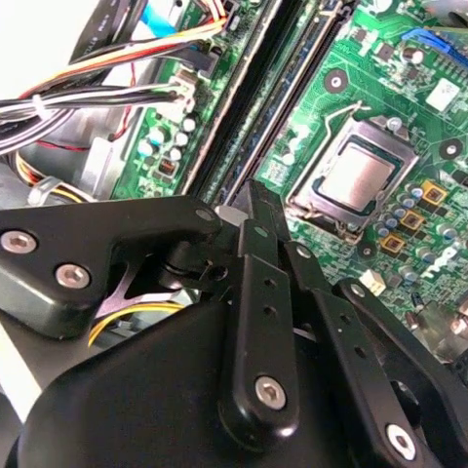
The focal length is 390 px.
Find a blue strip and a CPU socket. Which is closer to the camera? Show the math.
Blue strip: at (418, 34), depth ≈ 16.9 cm
CPU socket: at (362, 163), depth ≈ 20.9 cm
Compare the depths: 16.9 < 20.9
Closer to the camera: blue strip
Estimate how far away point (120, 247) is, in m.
0.09
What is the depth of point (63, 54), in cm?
20.7
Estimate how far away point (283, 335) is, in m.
0.08
